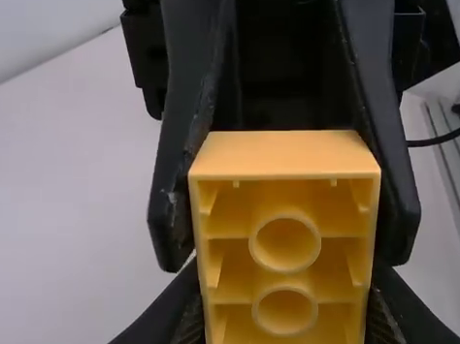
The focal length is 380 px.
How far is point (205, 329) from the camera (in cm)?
7.3
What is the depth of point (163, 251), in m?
0.063
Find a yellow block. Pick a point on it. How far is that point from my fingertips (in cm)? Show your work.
Where the fingertips would meet: at (284, 266), depth ≈ 9.5 cm
Yellow block: at (284, 202), depth ≈ 6.6 cm
Forward = object depth - fingertip depth = 6.6 - 9.5 = -2.9 cm
Right of the fingertips ≈ 0.0 cm
Down from the fingertips ≈ -2.2 cm
Straight-line distance = √(forward² + right² + down²) = √((-2.9)² + 0.0² + (-2.2)²) = 3.6 cm
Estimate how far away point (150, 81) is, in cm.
13.0
